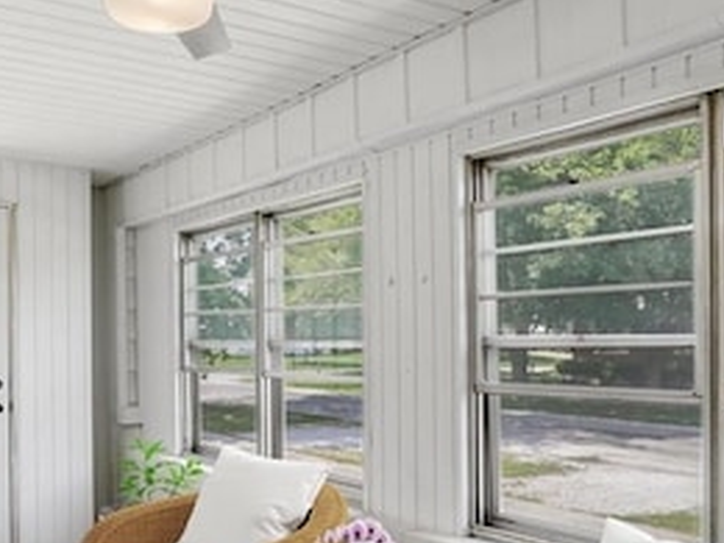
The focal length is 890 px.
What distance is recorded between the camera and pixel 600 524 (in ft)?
9.82

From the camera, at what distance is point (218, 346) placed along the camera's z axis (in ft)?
16.9

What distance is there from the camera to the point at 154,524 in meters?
3.53

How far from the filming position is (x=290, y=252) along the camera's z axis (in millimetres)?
4631

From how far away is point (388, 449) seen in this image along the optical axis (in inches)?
143

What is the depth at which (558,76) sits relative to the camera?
2995 mm

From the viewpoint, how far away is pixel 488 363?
3354mm

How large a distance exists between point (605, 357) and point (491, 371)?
0.48 meters

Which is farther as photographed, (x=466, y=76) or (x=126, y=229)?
(x=126, y=229)

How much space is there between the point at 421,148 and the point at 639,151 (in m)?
0.90

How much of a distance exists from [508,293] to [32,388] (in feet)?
11.4

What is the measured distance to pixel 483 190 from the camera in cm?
343

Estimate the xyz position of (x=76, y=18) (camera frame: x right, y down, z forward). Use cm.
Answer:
(-103, -90, 322)

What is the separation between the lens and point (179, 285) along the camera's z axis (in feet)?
18.0

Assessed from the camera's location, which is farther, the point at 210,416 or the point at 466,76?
the point at 210,416

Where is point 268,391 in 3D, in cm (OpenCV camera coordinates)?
(-51, 65, 469)

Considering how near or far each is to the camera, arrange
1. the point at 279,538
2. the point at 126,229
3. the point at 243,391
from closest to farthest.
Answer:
1. the point at 279,538
2. the point at 243,391
3. the point at 126,229

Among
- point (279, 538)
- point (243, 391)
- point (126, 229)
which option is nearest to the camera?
point (279, 538)

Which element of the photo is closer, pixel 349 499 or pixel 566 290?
pixel 566 290

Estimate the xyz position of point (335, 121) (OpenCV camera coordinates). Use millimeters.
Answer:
(-129, -648, 3999)

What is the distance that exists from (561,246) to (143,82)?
2.00 m

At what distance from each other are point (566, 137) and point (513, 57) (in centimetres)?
33

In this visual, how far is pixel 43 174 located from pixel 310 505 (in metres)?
3.35
